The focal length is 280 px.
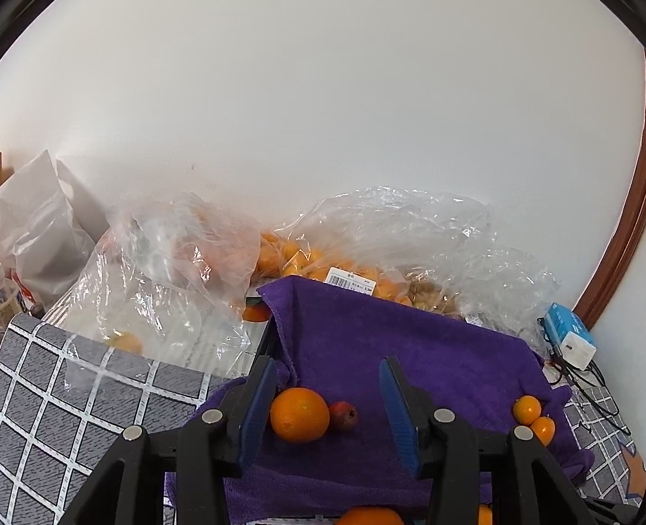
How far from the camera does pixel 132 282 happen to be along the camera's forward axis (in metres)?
0.21

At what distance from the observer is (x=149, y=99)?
0.30 m

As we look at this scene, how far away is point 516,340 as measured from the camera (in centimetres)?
29.5

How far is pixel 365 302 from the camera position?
11.40 inches

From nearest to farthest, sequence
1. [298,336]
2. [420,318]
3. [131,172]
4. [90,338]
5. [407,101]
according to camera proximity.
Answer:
[90,338] < [298,336] < [420,318] < [407,101] < [131,172]

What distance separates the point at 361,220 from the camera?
1.164ft

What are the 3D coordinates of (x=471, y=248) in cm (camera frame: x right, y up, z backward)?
(22.4, 2.6, -37.8)

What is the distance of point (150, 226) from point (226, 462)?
0.820ft

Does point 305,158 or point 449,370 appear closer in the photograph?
point 449,370

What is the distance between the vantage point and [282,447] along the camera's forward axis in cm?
15.1

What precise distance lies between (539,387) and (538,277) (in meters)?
0.19

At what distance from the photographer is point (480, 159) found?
35.4 centimetres

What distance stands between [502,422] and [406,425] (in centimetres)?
23.5

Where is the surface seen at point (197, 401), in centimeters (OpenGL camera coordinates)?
(-9.0, -9.7, -16.6)

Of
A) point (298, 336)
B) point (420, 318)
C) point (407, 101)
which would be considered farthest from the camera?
point (407, 101)

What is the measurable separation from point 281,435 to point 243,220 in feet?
0.85

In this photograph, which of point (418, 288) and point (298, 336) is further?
point (418, 288)

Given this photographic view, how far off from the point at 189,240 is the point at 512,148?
1.532ft

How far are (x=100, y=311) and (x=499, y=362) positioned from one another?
440 millimetres

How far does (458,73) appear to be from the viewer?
29.6 cm

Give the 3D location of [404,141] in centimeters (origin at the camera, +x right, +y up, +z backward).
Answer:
(11.1, 17.0, -34.8)

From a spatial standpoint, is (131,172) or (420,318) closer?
(420,318)

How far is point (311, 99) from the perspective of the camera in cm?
32.3
